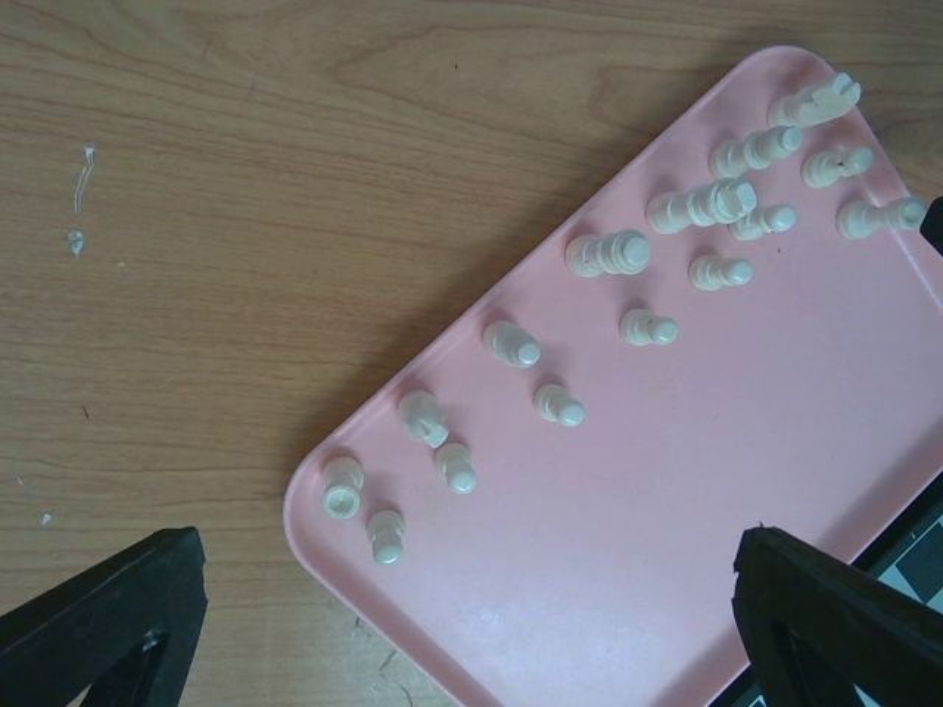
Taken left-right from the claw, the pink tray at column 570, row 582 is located 47 mm right.
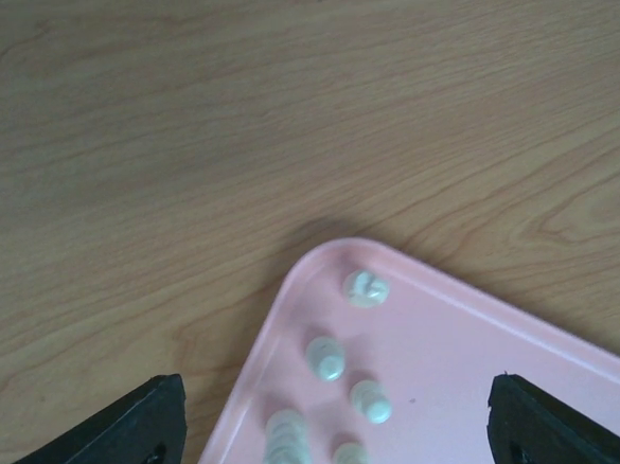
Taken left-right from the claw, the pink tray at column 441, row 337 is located 50 mm right.
